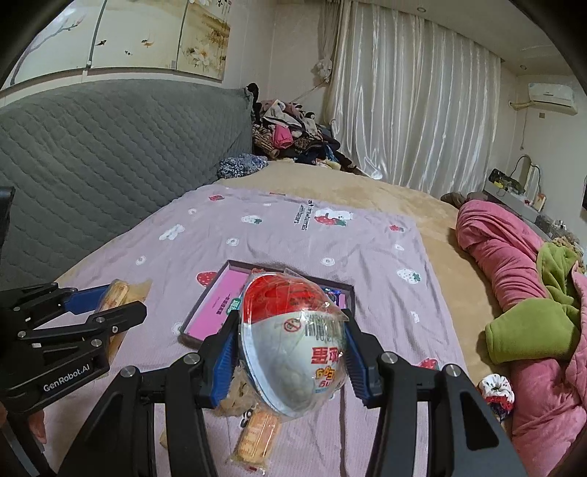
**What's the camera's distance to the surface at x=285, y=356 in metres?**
Approx. 0.077 meters.

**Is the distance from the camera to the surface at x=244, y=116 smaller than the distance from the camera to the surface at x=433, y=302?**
No.

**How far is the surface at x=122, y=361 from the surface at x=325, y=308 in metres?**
Approx. 0.411 meters.

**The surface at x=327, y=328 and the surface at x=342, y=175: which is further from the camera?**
The surface at x=342, y=175.

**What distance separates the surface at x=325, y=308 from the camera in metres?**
Approx. 0.094 meters.

